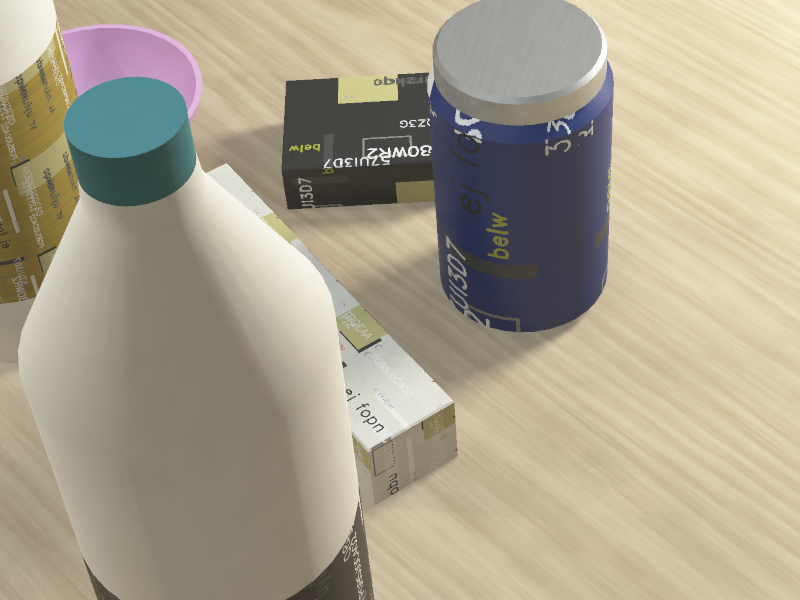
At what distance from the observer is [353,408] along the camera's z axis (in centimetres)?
70.3

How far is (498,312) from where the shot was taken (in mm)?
761

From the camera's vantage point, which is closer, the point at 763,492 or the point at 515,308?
the point at 763,492

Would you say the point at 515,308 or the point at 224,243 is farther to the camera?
the point at 515,308

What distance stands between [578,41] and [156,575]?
31.3 centimetres

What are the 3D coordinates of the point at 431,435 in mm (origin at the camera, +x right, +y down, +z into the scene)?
(13, 56, 708)

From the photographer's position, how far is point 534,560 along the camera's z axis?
2.268 feet

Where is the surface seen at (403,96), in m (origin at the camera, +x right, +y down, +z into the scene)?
(0.002, -0.101, 0.851)

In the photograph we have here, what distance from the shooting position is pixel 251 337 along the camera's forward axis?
44.2 centimetres

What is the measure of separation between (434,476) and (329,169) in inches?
6.89

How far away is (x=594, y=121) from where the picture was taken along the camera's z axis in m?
0.694

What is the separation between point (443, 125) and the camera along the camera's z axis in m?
0.701

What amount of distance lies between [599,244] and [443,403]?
4.31 inches

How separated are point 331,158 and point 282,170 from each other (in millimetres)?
24

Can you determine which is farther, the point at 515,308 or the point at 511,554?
the point at 515,308

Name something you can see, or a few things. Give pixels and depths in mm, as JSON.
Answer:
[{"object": "box", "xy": [357, 141], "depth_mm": 831}, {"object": "jar", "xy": [521, 161], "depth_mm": 692}]

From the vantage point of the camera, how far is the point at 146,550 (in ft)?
1.560

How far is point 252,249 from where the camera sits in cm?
44.4
